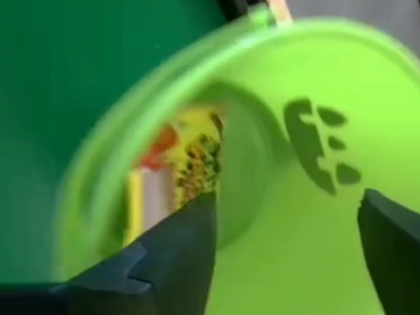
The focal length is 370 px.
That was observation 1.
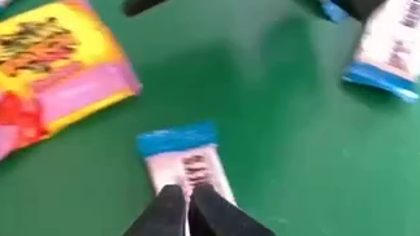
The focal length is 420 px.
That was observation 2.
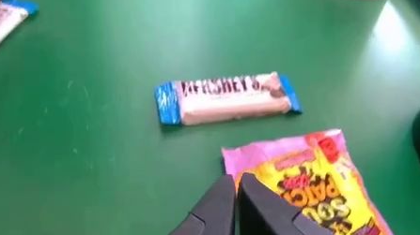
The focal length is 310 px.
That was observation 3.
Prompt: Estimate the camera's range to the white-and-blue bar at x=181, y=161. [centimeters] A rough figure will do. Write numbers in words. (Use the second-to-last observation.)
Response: Eighteen centimetres

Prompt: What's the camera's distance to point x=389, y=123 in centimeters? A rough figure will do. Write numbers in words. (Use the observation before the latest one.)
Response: Twenty-one centimetres

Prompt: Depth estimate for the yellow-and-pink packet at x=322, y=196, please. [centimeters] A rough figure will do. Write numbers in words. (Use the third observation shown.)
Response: Sixteen centimetres

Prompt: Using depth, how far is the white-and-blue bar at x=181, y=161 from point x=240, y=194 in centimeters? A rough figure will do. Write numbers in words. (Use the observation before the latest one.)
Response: Three centimetres

